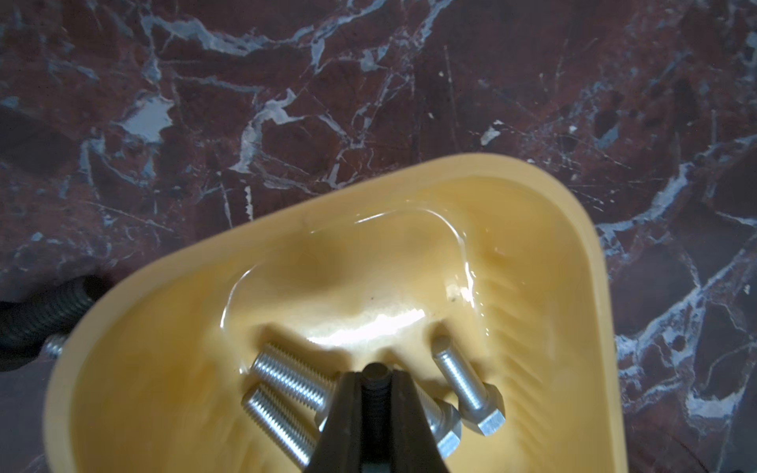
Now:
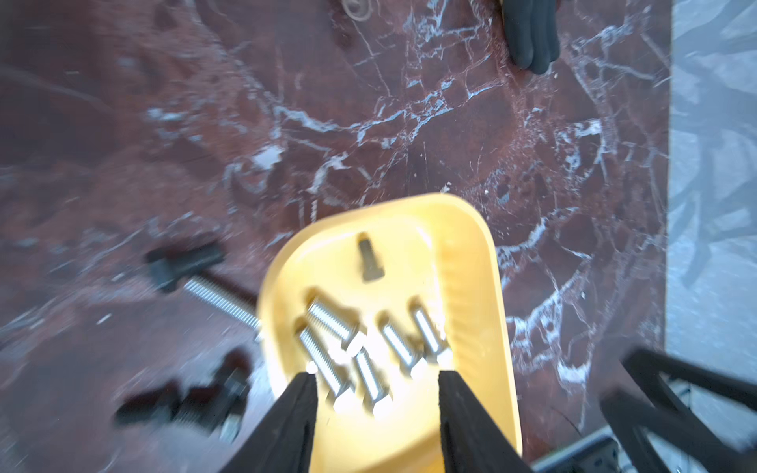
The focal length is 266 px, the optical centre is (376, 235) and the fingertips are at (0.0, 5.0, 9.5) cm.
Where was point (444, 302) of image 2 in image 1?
[491, 329]
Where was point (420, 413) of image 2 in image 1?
out of view
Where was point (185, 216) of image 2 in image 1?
[35, 238]
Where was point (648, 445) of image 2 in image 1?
out of view
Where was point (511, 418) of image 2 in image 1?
out of view
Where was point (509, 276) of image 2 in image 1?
[611, 272]
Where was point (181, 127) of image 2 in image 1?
out of view
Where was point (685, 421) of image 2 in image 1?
out of view
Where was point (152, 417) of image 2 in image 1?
out of view
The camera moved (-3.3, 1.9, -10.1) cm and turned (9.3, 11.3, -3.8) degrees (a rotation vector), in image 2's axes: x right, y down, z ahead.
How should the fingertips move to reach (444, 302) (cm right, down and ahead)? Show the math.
Match in image 1: (491, 329)
Lens distortion: small
With the camera's turn undone = (491, 329) rotated by (-9.3, -11.3, 3.8) degrees = (431, 379)
Parallax in y = 379 - 302 = 77 px
Pixels from centre = 379 - 235 = 144 px
Depth = (focal length * move down - pixels from centre * move ahead) / parallax = (266 * 1.9 - 144 * (-10.1)) / 77 = (505.4 - (-1454.4)) / 77 = 1959.8 / 77 = 25.5 cm
Right of the camera ≈ 6.5 cm
Down from the camera ≈ 6.0 cm
From the fingertips = (right, down, depth) - fingertips = (6.5, 6.0, 25.5) - (0.0, 5.0, 9.5) = (6.5, 1.0, 16.0) cm
If I closed now, would that point be between the fingertips? no
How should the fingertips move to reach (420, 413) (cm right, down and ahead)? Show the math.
Match in image 1: out of view, so can't triangulate
Estimated depth ≈ 25.3 cm
Right of the camera ≈ 4.1 cm
Down from the camera ≈ 15.9 cm
From the fingertips = (right, down, depth) - fingertips = (4.1, 15.9, 25.3) - (0.0, 5.0, 9.5) = (4.1, 10.9, 15.8) cm
If I closed now, would that point be between the fingertips? no
